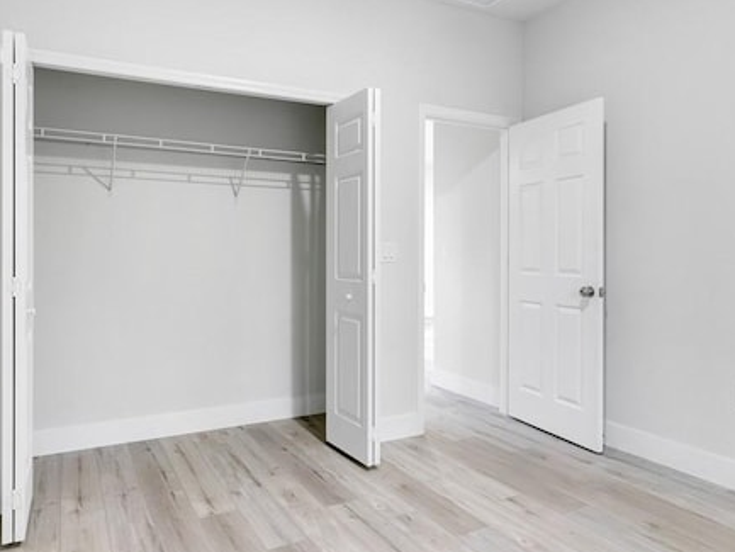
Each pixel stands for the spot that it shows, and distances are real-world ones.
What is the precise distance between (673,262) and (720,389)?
0.71m

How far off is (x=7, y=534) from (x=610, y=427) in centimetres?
323

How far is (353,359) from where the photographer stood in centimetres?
327

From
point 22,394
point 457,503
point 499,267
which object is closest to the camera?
point 22,394

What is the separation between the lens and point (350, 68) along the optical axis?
3543mm

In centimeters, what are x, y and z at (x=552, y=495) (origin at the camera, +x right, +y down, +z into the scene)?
(89, 107, 282)

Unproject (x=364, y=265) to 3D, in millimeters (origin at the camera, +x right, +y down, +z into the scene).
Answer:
(-23, -54, 3142)

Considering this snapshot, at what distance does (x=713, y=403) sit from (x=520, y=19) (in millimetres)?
2801

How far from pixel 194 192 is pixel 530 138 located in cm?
225

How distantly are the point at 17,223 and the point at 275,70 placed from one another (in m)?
1.70

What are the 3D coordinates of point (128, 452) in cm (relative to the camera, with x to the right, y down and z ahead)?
(-141, 104, 327)

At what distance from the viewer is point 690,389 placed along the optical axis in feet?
10.4

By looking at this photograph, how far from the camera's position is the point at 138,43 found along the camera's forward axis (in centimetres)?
291

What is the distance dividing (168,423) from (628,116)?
11.1 ft

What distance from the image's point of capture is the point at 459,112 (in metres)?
3.92

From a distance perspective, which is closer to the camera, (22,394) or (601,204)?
(22,394)

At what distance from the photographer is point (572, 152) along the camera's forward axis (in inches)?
142

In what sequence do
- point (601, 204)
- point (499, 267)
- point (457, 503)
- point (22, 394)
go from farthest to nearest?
point (499, 267) → point (601, 204) → point (457, 503) → point (22, 394)

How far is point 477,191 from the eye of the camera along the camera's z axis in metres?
4.60

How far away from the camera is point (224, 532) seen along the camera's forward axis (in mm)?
2358

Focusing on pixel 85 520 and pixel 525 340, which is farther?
pixel 525 340

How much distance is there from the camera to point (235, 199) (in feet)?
12.7

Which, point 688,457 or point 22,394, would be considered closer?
point 22,394
